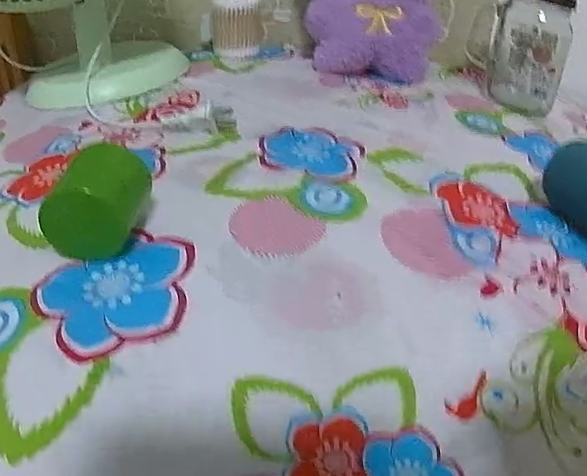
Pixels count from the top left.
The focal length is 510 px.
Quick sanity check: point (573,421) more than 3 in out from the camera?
Yes

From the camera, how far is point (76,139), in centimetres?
Around 39.2 cm

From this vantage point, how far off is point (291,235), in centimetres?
Around 28.4 cm

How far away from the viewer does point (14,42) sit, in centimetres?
Around 52.0 cm

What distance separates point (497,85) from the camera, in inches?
Around 19.4 in

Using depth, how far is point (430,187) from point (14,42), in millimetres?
Around 506 mm

